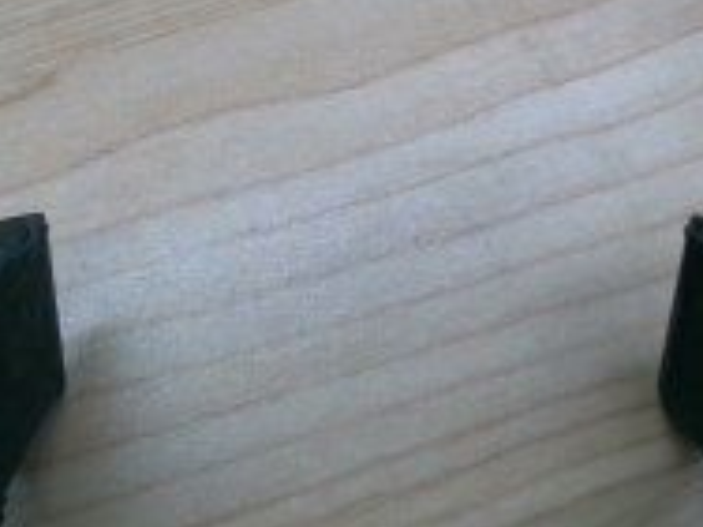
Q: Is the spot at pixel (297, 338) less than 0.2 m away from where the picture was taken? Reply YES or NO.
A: YES
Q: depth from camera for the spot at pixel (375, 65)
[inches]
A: about 4.8 in
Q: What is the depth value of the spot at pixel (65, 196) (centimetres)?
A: about 11.0 cm
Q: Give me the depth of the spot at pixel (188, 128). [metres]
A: about 0.115 m
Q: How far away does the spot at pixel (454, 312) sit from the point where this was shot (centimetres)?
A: about 10.6 cm
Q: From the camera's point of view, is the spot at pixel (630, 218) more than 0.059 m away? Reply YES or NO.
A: YES
